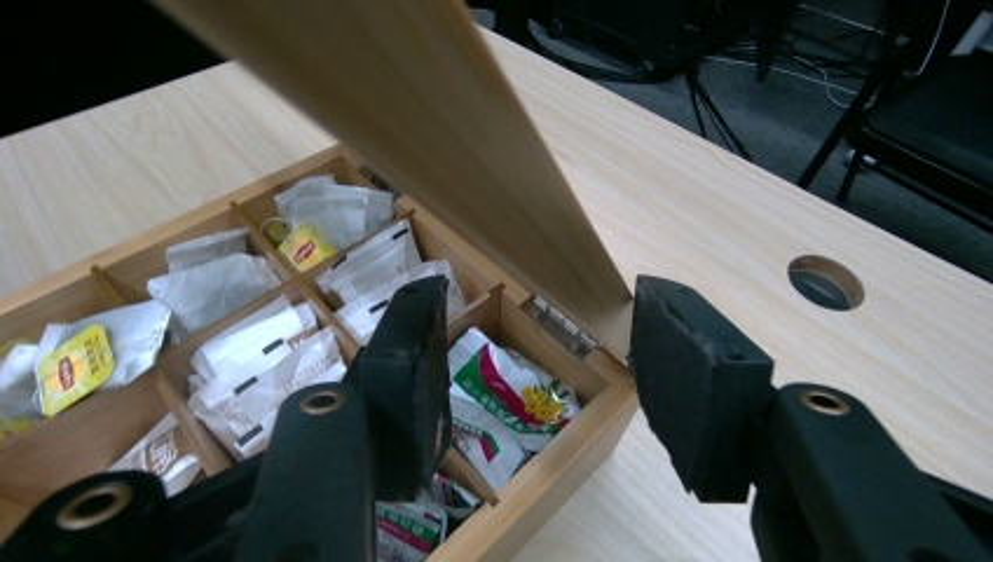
Q: Picture the camera frozen in place: which way must the white tea bag at pixel (218, 244) move to reach the horizontal centre of the image?
A: right
Q: Does the width of the yellow tag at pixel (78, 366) exceed 2 cm? (Y/N)
A: Y
Q: Right or left: which way would the yellow tag need to move to be horizontally centred in the frame?
A: right
Q: The white tea bag at pixel (218, 244) won't move. To reach it, does the yellow tag go up or down in the image?
A: up
